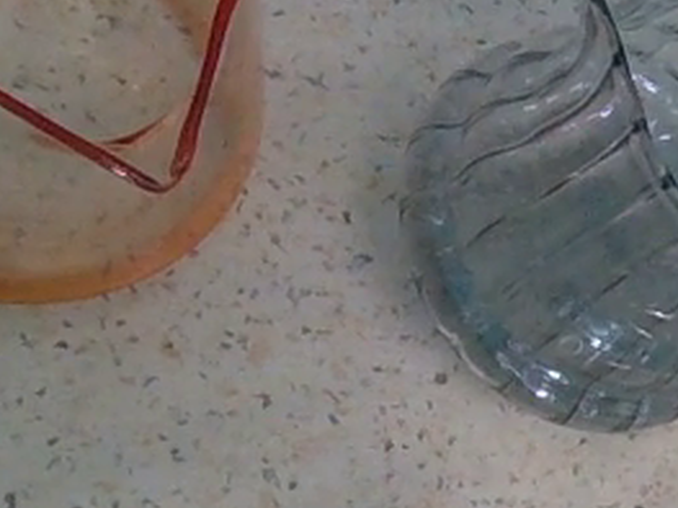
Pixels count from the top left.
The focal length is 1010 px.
### what depth is point <460, 388> at
A: 14 inches
B: 10 inches
B

### Depth estimate for point <253, 308>, please.
A: 10 inches
B: 6 inches
A

### Tell me how far into the scene point <583, 140> sits, measured from the camera.
A: 16 inches
B: 8 inches
B

### Report the depth value at point <271, 416>.
A: 5 inches
B: 10 inches
B

### Range to point <465, 398>?
A: 6 inches
B: 10 inches
B

